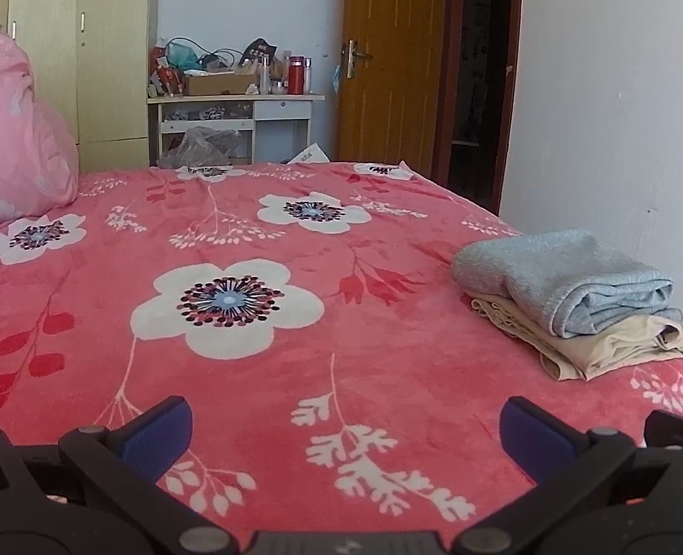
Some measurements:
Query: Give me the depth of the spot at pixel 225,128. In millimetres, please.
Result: 2271
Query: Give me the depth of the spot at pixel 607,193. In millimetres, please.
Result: 1577
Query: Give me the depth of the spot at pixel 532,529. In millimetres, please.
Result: 60
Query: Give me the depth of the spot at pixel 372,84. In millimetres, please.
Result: 2551
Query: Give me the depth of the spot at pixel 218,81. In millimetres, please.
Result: 2235
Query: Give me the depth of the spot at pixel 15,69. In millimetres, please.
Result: 828
